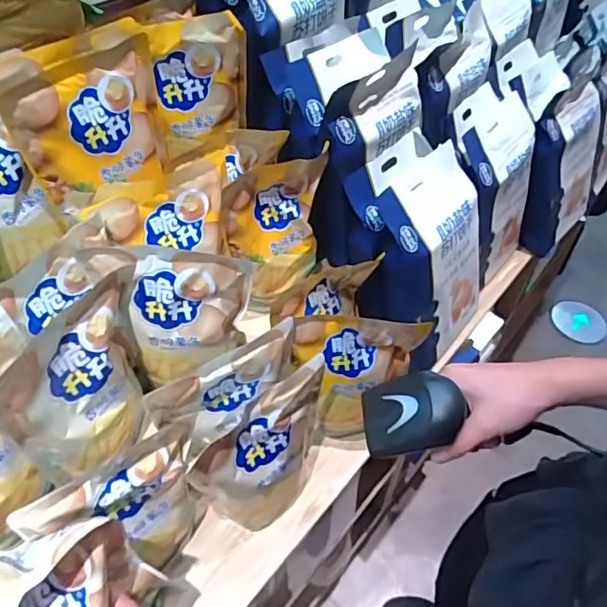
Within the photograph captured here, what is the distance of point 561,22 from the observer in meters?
1.119

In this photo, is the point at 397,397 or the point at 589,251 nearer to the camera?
the point at 397,397

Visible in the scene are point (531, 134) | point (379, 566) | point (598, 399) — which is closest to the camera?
point (598, 399)

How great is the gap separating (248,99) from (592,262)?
1887mm

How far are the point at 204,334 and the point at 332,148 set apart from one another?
324mm

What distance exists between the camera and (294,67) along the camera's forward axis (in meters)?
0.689

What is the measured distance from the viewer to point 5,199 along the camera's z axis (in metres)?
0.557

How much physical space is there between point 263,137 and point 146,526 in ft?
1.727

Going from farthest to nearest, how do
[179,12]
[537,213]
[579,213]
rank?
1. [579,213]
2. [537,213]
3. [179,12]

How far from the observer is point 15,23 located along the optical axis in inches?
21.16

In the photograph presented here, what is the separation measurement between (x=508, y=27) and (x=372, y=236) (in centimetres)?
56.9

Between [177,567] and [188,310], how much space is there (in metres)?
0.362

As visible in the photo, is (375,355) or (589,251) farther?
(589,251)

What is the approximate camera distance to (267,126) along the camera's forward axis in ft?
2.423

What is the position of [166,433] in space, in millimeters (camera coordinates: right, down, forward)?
(-162, 147, 618)

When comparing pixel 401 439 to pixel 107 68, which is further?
pixel 107 68

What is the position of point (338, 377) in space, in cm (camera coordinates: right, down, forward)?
(4.7, 9.7, 73.8)

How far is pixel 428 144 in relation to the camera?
0.808 m

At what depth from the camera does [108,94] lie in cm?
58.0

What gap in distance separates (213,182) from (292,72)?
0.666ft

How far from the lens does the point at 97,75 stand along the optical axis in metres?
0.564

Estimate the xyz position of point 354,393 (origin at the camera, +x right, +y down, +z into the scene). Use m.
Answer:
(0.071, 0.123, 0.763)

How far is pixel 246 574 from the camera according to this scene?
2.448ft
